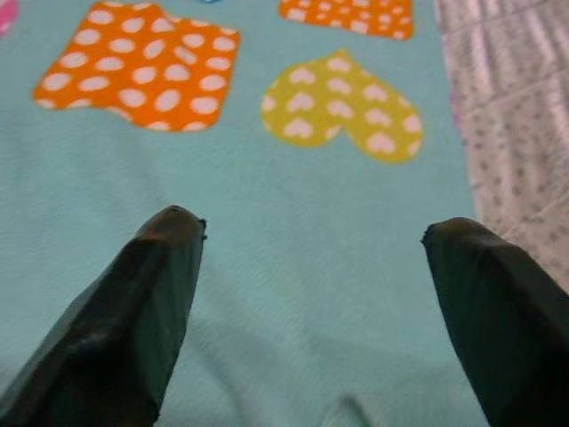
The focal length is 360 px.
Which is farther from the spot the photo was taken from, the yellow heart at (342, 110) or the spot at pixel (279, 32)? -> the spot at pixel (279, 32)
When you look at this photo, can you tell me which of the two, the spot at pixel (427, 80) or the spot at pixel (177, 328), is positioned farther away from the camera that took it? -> the spot at pixel (427, 80)
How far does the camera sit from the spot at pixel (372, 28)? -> 35.8 centimeters
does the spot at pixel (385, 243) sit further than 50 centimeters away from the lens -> no
